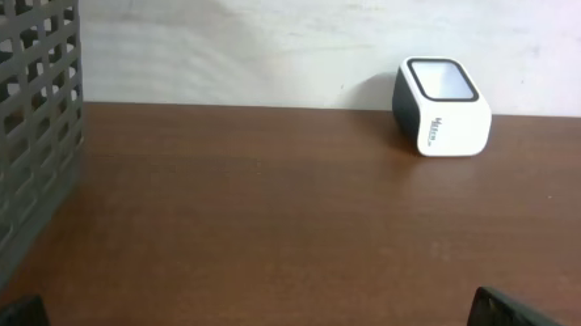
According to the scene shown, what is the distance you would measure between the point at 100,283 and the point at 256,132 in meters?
0.297

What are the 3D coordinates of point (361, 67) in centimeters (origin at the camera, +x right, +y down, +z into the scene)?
(10.3, -14.1, 63.4)

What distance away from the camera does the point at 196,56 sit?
606mm

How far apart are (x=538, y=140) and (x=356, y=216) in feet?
1.146

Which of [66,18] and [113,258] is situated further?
[66,18]

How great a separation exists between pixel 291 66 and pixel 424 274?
0.372 metres

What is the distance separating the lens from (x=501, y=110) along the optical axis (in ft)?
2.248

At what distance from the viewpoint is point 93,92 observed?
24.26 inches

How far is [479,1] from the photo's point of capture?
601mm

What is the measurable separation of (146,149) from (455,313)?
14.38 inches

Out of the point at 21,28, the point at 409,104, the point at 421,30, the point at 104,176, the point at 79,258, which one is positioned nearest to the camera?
the point at 21,28

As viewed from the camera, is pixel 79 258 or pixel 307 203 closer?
pixel 79 258

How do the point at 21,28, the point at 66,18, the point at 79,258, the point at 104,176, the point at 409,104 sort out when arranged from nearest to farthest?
the point at 21,28
the point at 79,258
the point at 66,18
the point at 104,176
the point at 409,104

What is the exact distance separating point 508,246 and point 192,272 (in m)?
0.282

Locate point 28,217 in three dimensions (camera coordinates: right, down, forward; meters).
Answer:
(-0.210, 0.044, 0.326)

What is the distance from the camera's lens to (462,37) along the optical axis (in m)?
0.624

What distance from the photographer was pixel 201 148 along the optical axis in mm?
509

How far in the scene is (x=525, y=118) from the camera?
2.215 ft

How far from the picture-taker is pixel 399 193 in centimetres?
46.0

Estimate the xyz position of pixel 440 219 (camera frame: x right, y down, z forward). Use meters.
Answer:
(0.145, 0.055, 0.426)

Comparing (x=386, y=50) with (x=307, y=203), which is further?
(x=386, y=50)

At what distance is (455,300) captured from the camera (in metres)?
0.334

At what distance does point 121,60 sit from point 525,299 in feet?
1.835
